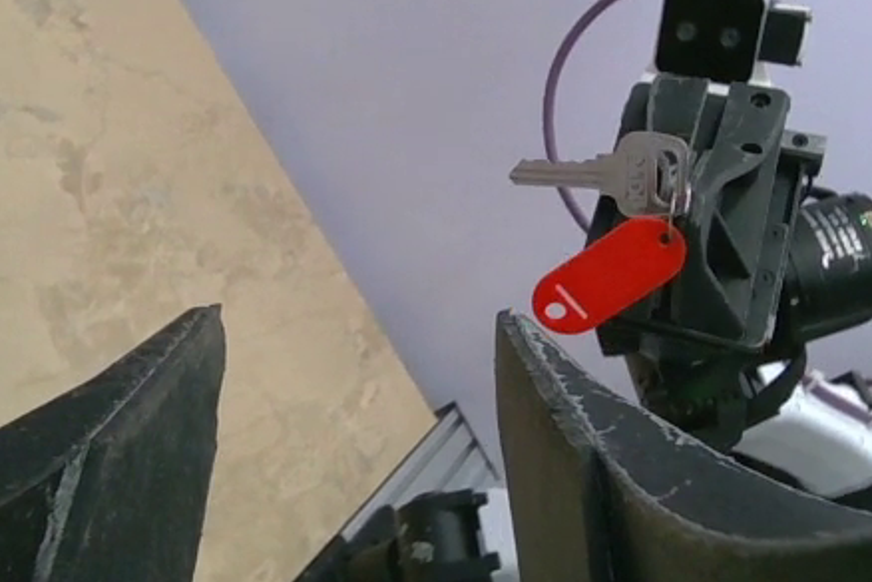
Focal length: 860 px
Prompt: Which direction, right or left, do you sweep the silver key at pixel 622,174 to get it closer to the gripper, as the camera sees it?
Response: Left.

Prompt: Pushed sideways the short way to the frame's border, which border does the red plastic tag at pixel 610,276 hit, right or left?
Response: Right.

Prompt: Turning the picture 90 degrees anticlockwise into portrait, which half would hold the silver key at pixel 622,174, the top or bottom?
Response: Top.

